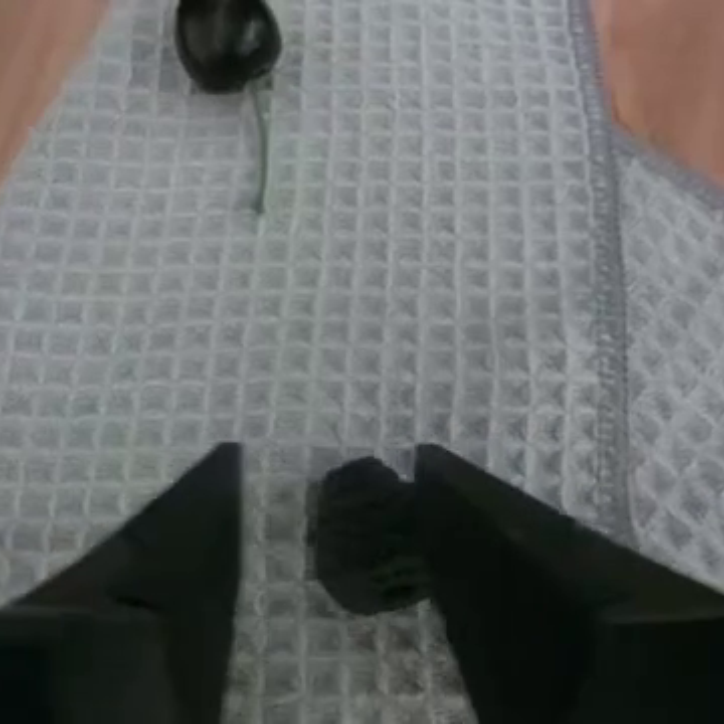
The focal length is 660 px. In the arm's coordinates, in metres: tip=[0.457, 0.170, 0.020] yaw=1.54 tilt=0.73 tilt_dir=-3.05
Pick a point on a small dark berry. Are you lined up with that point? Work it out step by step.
Small dark berry: at (369, 533)
Going straight down, the gripper lands at: (346, 478)
Gap right in the picture ≈ 0.003 m
Gap up in the picture ≈ -0.010 m
Picture right, in the arm's axes = (cos(yaw), sin(yaw)) = (cos(1.54), sin(1.54)) = (0.031, 1.000)
Picture up, in the arm's axes = (-sin(yaw), cos(yaw)) = (-1.000, 0.031)
Move = gap right × picture right + gap up × picture up = 0.003 × (0.031, 1.000) + (-0.010) × (-1.000, 0.031) = (0.010, 0.003) m
New position = tip + move = (0.457, 0.170) + (0.010, 0.003) = (0.467, 0.173) m
Length of the move = √(0.010² + 0.003²) = 0.010 m
Lined up (within 0.02 m)? 0.010 < 0.02, so yes
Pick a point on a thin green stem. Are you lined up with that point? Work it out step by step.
Thin green stem: at (264, 163)
Going straight down, the gripper lands at: (346, 478)
Gap right in the picture ≈ -0.017 m
Gap up in the picture ≈ 0.074 m
Picture right, in the arm's axes = (cos(yaw), sin(yaw)) = (cos(1.54), sin(1.54)) = (0.031, 1.000)
Picture up, in the arm's axes = (-sin(yaw), cos(yaw)) = (-1.000, 0.031)
Move = gap right × picture right + gap up × picture up = -0.017 × (0.031, 1.000) + 0.074 × (-1.000, 0.031) = (-0.075, -0.015) m
New position = tip + move = (0.457, 0.170) + (-0.075, -0.015) = (0.382, 0.155) m
Length of the move = √((-0.075)² + (-0.015)²) = 0.076 m
Lined up (within 0.02 m)? 0.076 ≥ 0.02, so no
